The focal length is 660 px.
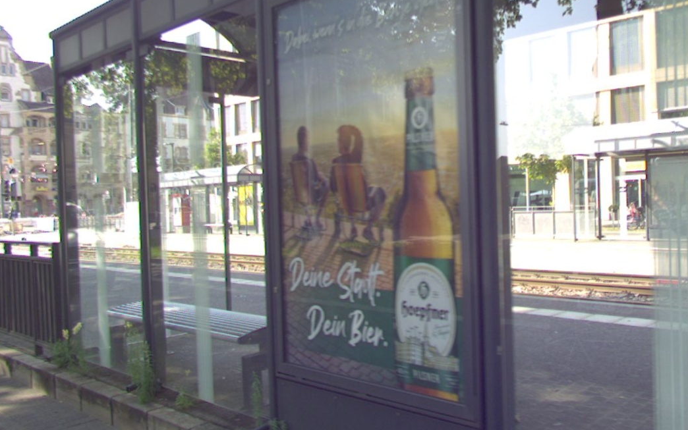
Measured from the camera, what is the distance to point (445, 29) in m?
2.52

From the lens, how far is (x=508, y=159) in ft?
7.24

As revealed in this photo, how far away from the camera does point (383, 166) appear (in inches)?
109

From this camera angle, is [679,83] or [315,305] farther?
[315,305]

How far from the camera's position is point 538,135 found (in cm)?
218

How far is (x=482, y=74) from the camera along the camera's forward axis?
2362 mm

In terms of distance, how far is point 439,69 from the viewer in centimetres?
250

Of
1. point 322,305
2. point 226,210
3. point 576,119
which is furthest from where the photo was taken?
point 322,305

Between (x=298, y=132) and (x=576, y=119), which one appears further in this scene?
(x=298, y=132)

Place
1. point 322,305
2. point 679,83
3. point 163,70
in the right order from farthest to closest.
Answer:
point 322,305 → point 163,70 → point 679,83

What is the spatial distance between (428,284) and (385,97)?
10.3 metres

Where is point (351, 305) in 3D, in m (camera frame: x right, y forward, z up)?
(0.11, 7.27, -0.97)

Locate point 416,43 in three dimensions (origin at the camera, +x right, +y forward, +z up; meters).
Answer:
(0.29, 2.59, 0.66)

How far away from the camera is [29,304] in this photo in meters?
5.92

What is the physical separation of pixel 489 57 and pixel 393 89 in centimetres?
53

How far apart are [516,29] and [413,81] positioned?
55cm

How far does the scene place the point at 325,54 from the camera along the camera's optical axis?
297cm

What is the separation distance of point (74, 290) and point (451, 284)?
330 inches

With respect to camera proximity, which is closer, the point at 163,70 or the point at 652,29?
the point at 652,29

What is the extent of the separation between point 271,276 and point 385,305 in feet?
12.8

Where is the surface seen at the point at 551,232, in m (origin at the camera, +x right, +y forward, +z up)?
(0.69, 2.11, -0.06)

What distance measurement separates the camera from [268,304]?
306 inches

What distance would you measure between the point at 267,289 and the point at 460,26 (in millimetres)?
6920
